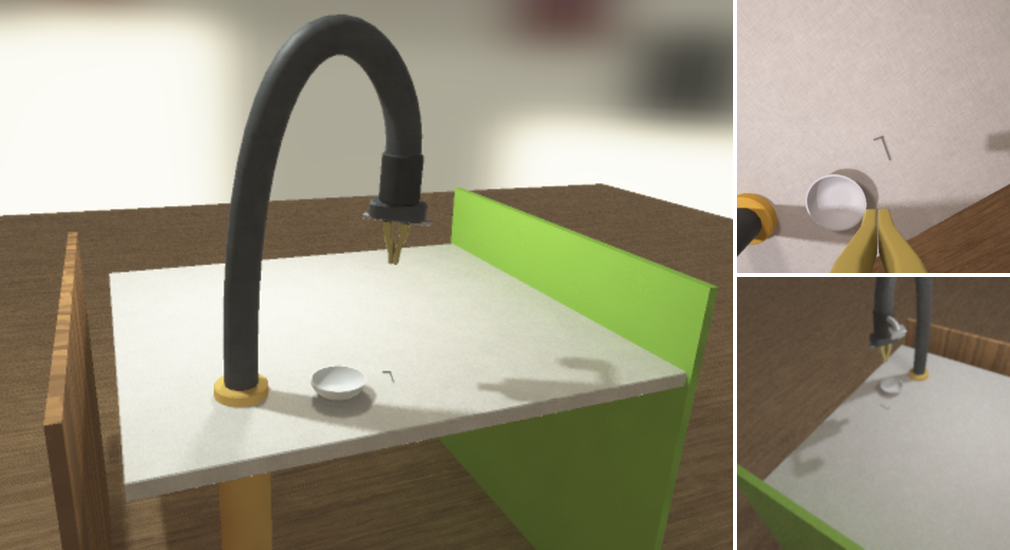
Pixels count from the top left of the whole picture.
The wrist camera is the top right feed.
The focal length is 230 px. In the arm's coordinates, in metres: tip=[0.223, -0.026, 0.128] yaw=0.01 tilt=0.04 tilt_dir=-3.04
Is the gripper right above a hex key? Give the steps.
Hex key: pixel (885, 145)
Going straight down, the gripper lands at: (882, 151)
Offset right in the picture ≈ 0.004 m
Offset up in the picture ≈ 0.010 m
Picture right, in the arm's axes = (cos(yaw), sin(yaw)) = (cos(0.01), sin(0.01)) = (1.000, 0.010)
Picture up, in the arm's axes = (-sin(yaw), cos(yaw)) = (-0.010, 1.000)
Move = offset right × picture right + offset up × picture up = 0.004 × (1.000, 0.010) + 0.010 × (-0.010, 1.000) = (0.004, 0.010) m
Target = tip + move = (0.223, -0.026) + (0.004, 0.010) = (0.227, -0.016) m
Length of the move = √(0.004² + 0.010²) = 0.011 m
Lined up (within 0.02 m)? 0.011 < 0.02, so yes
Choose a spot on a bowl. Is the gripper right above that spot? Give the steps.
Bowl: pixel (835, 202)
Going straight down, the gripper lands at: (882, 151)
Offset right in the picture ≈ -0.079 m
Offset up in the picture ≈ -0.085 m
Picture right, in the arm's axes = (cos(yaw), sin(yaw)) = (cos(0.01), sin(0.01)) = (1.000, 0.010)
Picture up, in the arm's axes = (-sin(yaw), cos(yaw)) = (-0.010, 1.000)
Move = offset right × picture right + offset up × picture up = -0.079 × (1.000, 0.010) + (-0.085) × (-0.010, 1.000) = (-0.078, -0.086) m
Target = tip + move = (0.223, -0.026) + (-0.078, -0.086) = (0.145, -0.112) m
Length of the move = √((-0.078)² + (-0.086)²) = 0.116 m
Lined up (within 0.02 m)? 0.116 ≥ 0.02, so no
